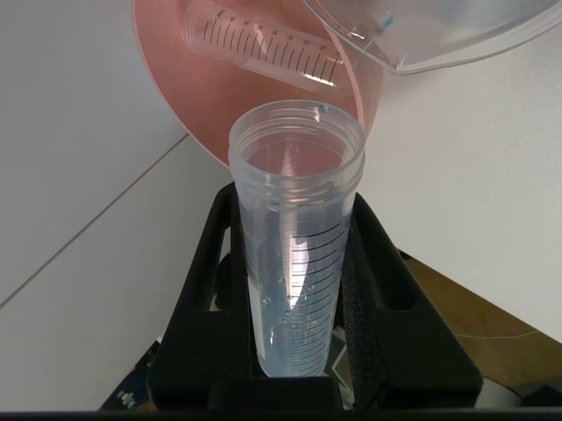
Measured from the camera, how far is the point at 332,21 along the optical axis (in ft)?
0.352

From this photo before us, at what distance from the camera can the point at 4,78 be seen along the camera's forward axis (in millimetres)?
226

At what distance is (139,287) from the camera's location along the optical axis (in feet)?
1.720

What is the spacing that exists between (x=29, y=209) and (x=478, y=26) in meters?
0.323

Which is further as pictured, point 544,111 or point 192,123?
point 192,123

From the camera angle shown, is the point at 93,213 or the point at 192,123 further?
the point at 93,213

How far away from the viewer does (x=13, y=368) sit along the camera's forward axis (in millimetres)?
368

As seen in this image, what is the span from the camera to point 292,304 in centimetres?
11.6

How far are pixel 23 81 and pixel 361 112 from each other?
0.221 meters

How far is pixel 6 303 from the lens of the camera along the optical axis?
1.049 feet

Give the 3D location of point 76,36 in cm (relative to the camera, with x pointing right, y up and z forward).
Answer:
(-14.4, 12.2, 25.4)

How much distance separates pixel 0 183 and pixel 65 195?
62mm

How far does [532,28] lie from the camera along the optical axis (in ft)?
0.273

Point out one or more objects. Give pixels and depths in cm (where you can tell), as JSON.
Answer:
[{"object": "bowl", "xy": [192, 88], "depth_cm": 26.0}, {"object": "clear graduated test tube", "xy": [297, 233]}]

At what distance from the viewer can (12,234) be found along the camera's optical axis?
11.42 inches

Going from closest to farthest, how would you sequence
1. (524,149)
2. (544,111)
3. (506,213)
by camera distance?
(544,111), (524,149), (506,213)

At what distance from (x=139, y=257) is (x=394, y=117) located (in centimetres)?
36.6

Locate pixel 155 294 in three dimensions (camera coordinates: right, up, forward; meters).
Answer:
(-0.199, -0.134, 0.586)
